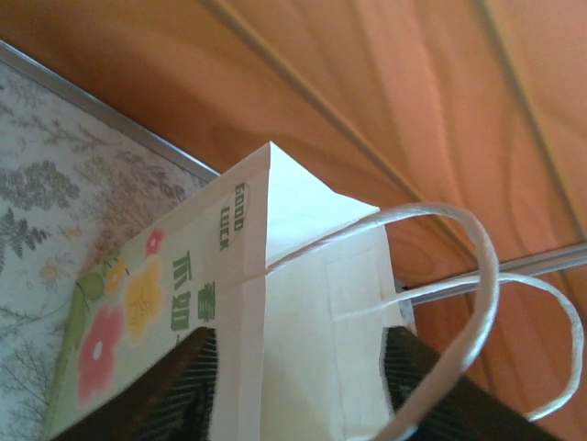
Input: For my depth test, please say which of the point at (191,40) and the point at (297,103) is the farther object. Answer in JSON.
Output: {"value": "point at (297,103)"}
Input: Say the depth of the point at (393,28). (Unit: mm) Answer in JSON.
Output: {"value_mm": 381}
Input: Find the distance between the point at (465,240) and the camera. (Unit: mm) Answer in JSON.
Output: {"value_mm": 758}
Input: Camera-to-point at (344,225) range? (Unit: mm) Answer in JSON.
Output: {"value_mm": 252}
